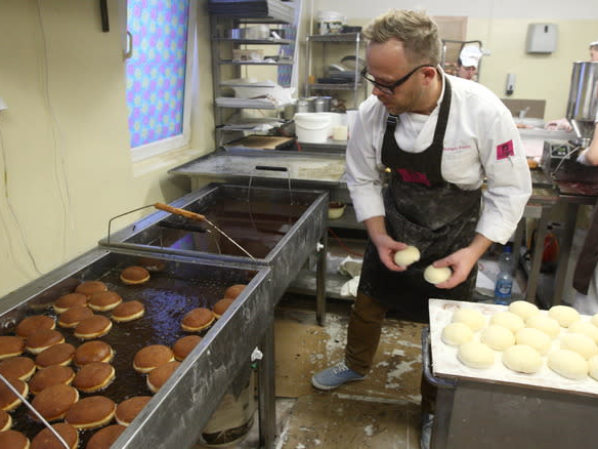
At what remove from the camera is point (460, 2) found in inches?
216

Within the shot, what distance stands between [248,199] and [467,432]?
176 centimetres

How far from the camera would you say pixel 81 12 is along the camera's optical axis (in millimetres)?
2129

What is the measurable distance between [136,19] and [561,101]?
487 centimetres

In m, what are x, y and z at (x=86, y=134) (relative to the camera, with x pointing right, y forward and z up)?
(-0.99, 2.23, 0.42)

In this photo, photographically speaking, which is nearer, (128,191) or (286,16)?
(128,191)

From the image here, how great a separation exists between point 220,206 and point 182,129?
96 centimetres

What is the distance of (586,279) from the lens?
2.60 metres

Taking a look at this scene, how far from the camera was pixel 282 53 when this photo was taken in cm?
356

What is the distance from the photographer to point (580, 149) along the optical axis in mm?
2792

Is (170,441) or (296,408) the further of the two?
(296,408)

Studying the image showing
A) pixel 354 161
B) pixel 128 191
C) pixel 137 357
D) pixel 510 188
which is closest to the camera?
pixel 137 357

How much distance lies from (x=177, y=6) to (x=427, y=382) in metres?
2.70

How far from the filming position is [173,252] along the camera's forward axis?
1.80 meters

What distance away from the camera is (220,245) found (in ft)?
6.86

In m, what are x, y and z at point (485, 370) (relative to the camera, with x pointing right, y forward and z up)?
(0.53, 1.30, -0.41)

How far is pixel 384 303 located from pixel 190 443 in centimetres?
118

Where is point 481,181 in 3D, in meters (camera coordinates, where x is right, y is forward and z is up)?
(0.75, 1.90, 0.18)

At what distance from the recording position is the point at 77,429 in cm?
117

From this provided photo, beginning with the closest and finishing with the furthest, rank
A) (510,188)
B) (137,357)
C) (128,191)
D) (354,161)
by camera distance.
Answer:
(137,357)
(510,188)
(354,161)
(128,191)

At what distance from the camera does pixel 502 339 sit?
1405 mm

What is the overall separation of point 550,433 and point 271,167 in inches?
76.8
